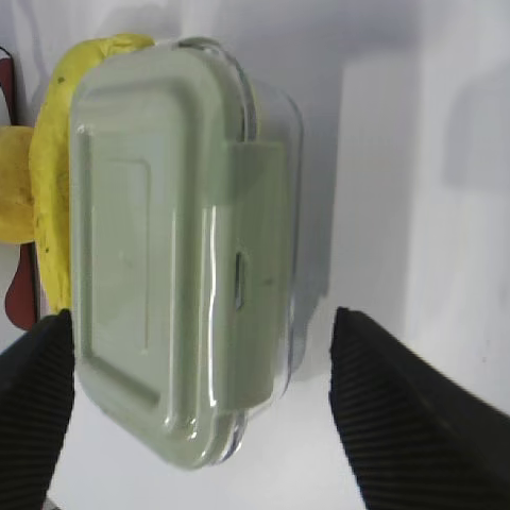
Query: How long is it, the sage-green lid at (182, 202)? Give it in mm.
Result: 139
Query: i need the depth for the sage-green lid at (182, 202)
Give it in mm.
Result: 162
